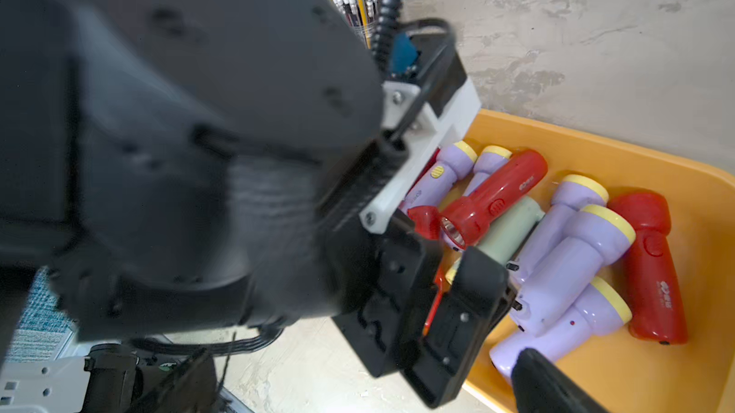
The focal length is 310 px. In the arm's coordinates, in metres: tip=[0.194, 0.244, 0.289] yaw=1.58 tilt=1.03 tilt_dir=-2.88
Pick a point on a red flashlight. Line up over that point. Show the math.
Red flashlight: pixel (469, 214)
Where the gripper would land: (416, 376)
Gap right in the image ≈ 0.031 m
Gap up in the image ≈ 0.137 m
Image right, in the arm's axes = (cos(yaw), sin(yaw)) = (cos(1.58), sin(1.58)) = (-0.009, 1.000)
Image up, in the arm's axes = (-sin(yaw), cos(yaw)) = (-1.000, -0.009)
Move = gap right × image right + gap up × image up = 0.031 × (-0.009, 1.000) + 0.137 × (-1.000, -0.009) = (-0.137, 0.030) m
Goal = tip + move = (0.194, 0.244) + (-0.137, 0.030) = (0.057, 0.274) m
Distance to move = √((-0.137)² + 0.030²) = 0.140 m
Lined up before the move (within 0.02 m)? 0.140 ≥ 0.02, so no
